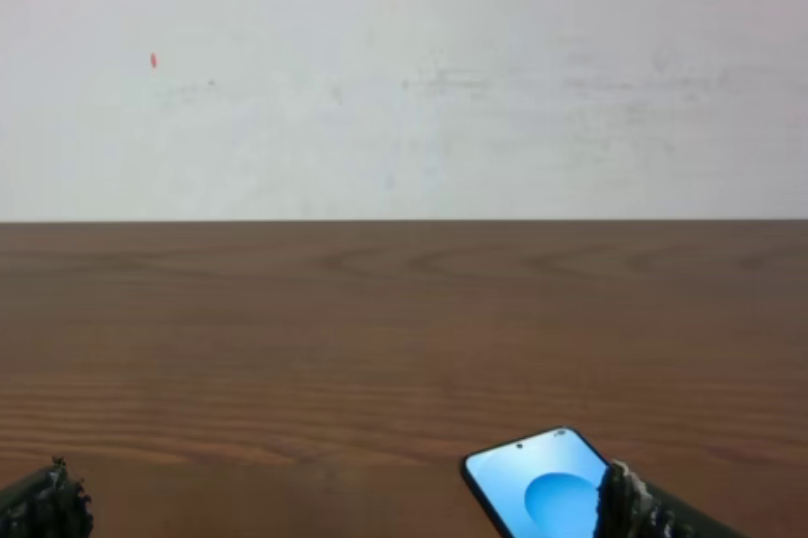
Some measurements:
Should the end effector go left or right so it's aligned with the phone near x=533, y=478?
right
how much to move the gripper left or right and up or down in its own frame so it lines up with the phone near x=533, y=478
99 mm to the right and 140 mm down
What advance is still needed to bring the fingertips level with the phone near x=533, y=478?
156 mm
